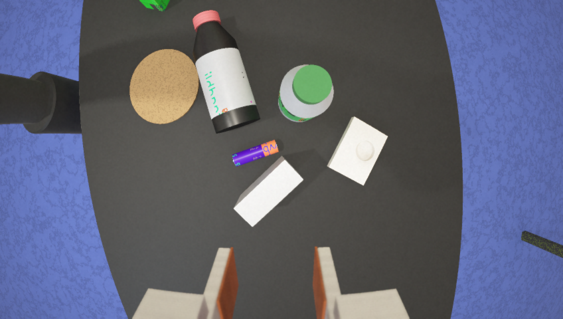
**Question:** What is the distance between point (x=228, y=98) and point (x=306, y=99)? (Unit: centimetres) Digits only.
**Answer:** 8.8

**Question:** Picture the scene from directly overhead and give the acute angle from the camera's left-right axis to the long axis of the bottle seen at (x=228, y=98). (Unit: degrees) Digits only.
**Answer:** 72

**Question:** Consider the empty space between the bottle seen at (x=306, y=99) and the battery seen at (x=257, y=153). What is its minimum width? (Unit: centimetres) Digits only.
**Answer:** 2.8

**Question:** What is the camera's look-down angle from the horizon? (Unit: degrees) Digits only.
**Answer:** 85

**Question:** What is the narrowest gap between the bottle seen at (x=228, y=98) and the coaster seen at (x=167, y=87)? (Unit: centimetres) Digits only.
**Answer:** 1.1

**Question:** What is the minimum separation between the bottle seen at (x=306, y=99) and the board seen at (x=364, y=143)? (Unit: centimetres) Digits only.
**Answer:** 3.9

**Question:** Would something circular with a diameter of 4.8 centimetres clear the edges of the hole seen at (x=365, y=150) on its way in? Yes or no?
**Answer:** No.

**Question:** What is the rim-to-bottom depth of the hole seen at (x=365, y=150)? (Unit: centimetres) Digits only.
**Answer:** 0.8

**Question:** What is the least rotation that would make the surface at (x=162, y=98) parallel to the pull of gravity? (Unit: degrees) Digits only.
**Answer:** 90

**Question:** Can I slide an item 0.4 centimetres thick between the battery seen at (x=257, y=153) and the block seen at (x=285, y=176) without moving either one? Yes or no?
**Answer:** Yes.

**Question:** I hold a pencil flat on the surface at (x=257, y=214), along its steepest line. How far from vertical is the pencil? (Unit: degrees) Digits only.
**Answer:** 90

